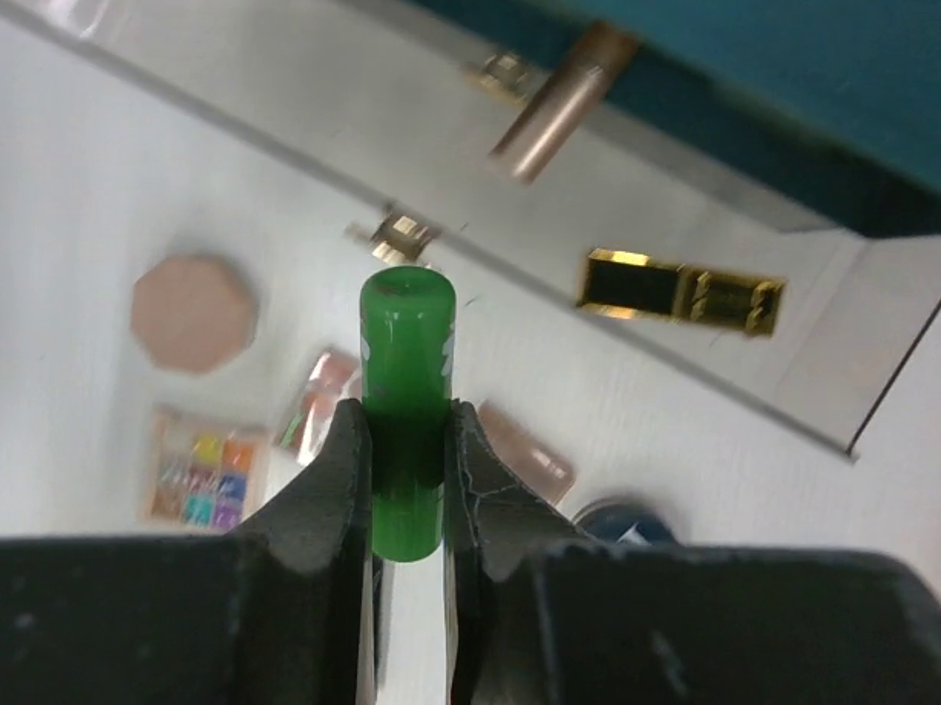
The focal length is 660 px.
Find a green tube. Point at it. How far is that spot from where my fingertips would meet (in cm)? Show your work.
Where the fingertips would meet: pixel (412, 414), depth ≈ 15.0 cm
Green tube: pixel (405, 330), depth ≈ 11.5 cm
Ahead = object depth - fingertip depth = 11.5 - 15.0 = -3.5 cm
Right of the fingertips ≈ -0.1 cm
Down from the fingertips ≈ -1.8 cm
Total distance = sqrt(ahead^2 + right^2 + down^2) = sqrt((-3.5)^2 + (-0.1)^2 + (-1.8)^2) = 3.9 cm
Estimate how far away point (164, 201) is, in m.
0.384
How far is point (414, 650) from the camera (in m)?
0.400
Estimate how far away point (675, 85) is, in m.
0.264
